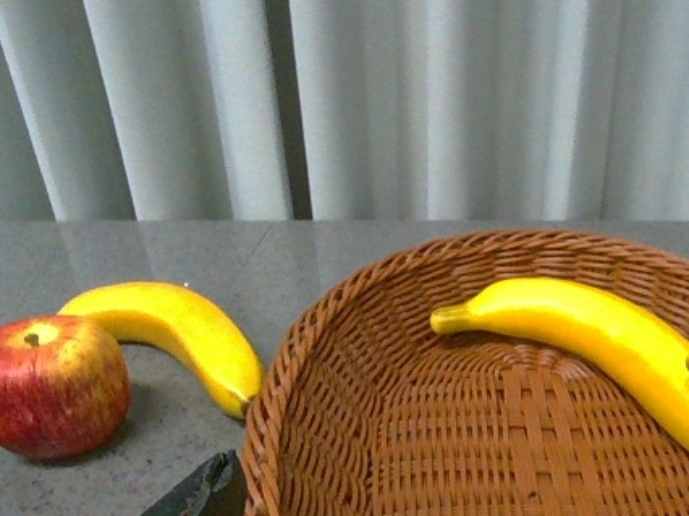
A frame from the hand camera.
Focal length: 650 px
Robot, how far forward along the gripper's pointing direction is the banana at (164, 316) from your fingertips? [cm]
26.8 cm.
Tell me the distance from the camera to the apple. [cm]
30.7 cm.
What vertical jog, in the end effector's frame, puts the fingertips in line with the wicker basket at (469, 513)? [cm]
Down by 14.6 cm.
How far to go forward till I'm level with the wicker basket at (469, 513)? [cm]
12.7 cm.
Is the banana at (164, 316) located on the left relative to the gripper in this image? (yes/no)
Yes.
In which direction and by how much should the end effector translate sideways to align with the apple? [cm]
Left by 19.4 cm.
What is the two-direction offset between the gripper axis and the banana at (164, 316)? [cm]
Left by 17.4 cm / down by 12.7 cm.
